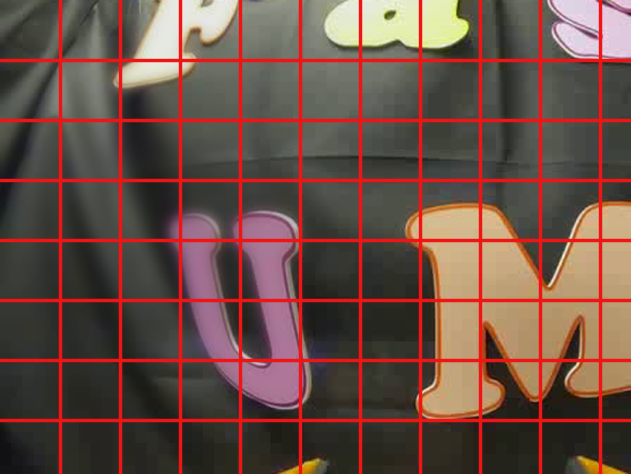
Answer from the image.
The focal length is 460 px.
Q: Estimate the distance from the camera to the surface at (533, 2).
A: about 60.7cm
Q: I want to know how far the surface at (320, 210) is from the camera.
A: about 65.0cm
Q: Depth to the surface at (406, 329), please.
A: about 60.0cm
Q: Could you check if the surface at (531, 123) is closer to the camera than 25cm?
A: no
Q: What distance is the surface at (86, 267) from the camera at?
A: about 72.5cm
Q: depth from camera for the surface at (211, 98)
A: about 73.0cm
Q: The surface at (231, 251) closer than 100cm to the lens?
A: yes
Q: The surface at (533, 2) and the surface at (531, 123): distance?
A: about 27.4cm
